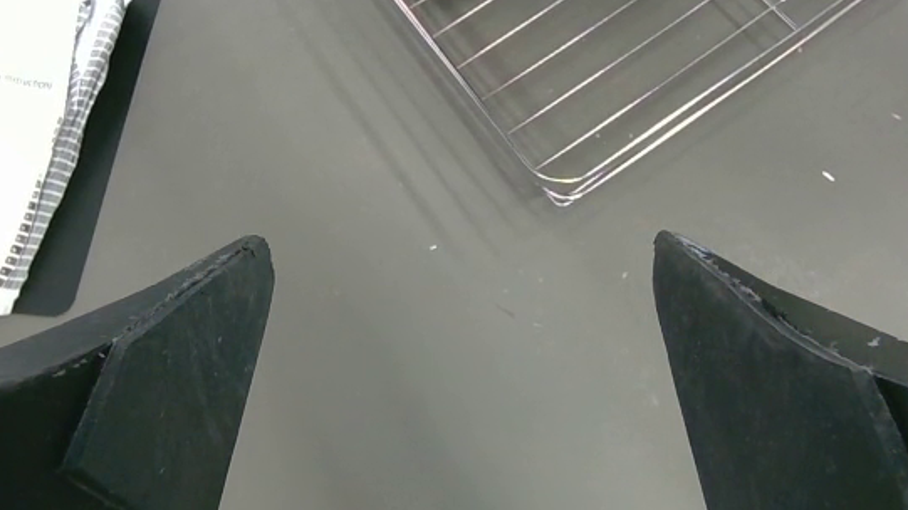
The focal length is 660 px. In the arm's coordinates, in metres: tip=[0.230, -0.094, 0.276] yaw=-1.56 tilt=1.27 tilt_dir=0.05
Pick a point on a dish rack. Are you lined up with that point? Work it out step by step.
Dish rack: pixel (593, 47)
Where the gripper would land if lowered straight down: (520, 366)
Error right in the image ≈ 0.057 m
Error up in the image ≈ 0.211 m
Image right, in the arm's axes = (cos(yaw), sin(yaw)) = (cos(-1.56), sin(-1.56)) = (0.011, -1.000)
Image up, in the arm's axes = (-sin(yaw), cos(yaw)) = (1.000, 0.011)
Move = error right × image right + error up × image up = 0.057 × (0.011, -1.000) + 0.211 × (1.000, 0.011) = (0.212, -0.055) m
New position = tip + move = (0.230, -0.094) + (0.212, -0.055) = (0.442, -0.149) m
Length of the move = √(0.212² + (-0.055)²) = 0.219 m
Lined up (within 0.02 m)? 0.219 ≥ 0.02, so no
